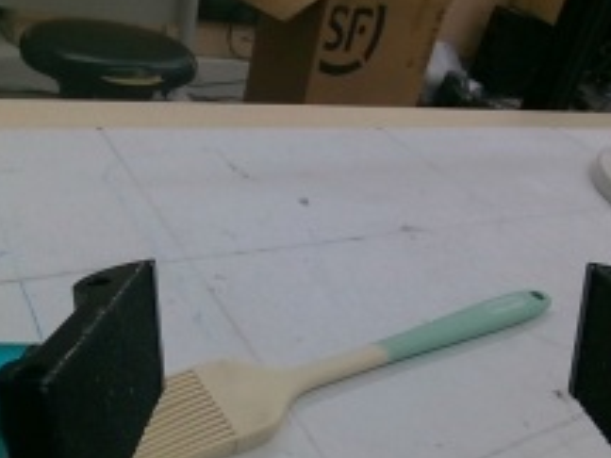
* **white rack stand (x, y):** not in frame
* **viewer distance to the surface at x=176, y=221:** 28 cm
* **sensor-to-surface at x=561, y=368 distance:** 24 cm
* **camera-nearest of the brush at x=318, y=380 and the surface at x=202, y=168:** the brush at x=318, y=380
